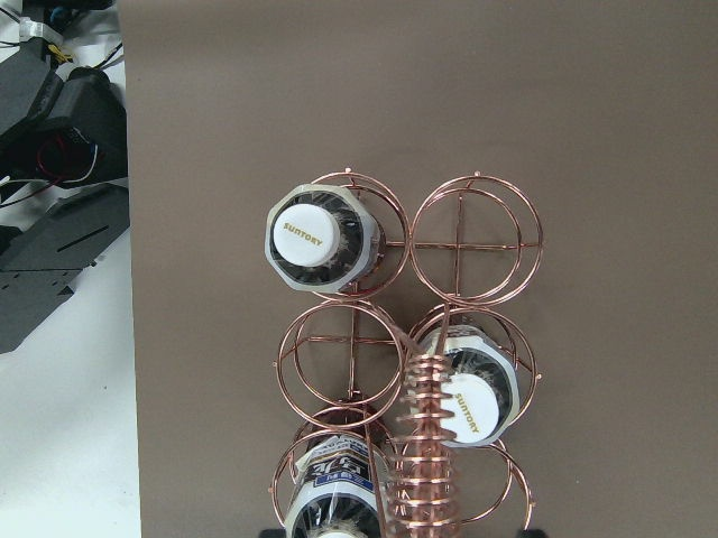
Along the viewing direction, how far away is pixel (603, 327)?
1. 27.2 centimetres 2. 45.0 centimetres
2
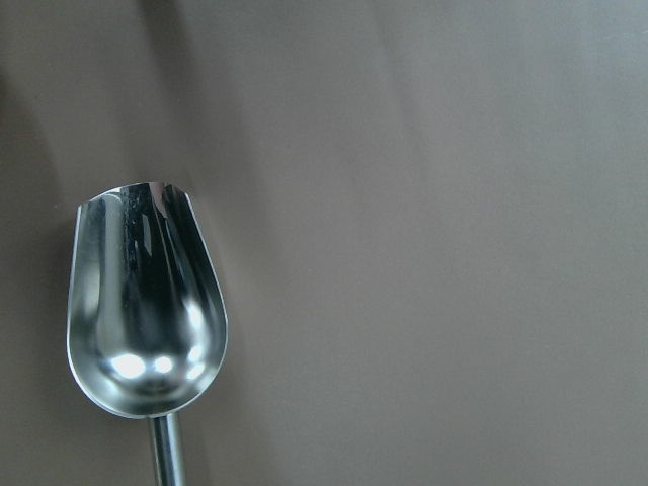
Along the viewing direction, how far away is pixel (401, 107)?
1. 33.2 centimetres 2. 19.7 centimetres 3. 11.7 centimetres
1
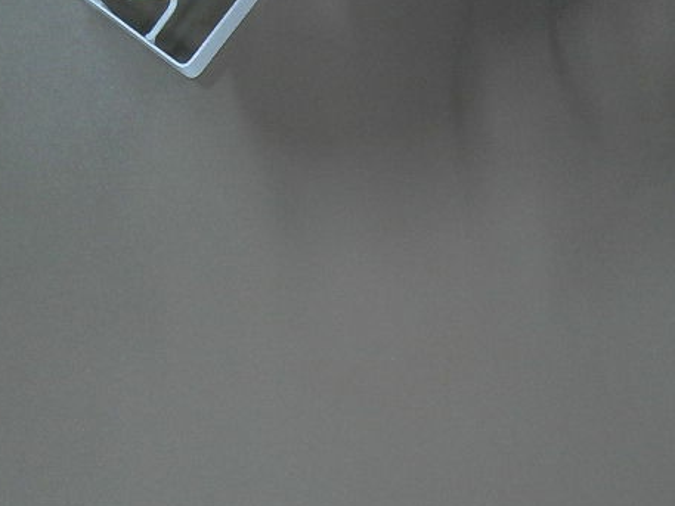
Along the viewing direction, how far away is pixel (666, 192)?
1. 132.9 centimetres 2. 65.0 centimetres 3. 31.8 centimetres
3
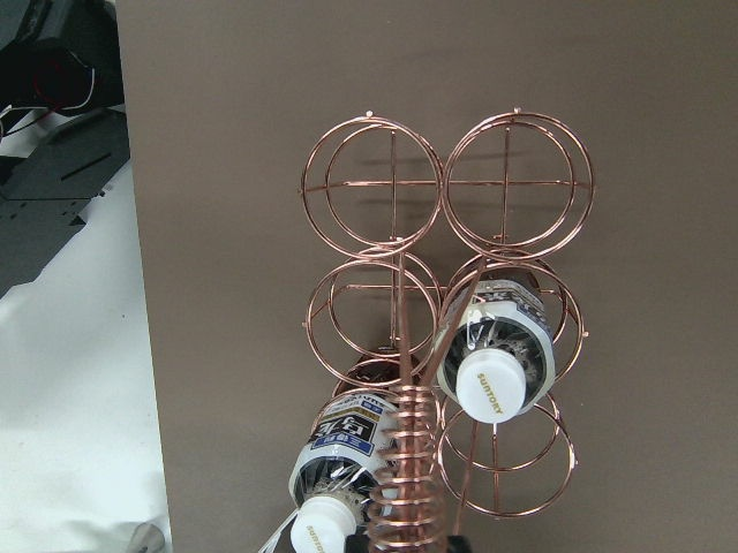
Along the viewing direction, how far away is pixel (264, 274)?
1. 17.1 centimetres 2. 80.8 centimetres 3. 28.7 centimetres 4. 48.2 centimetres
4
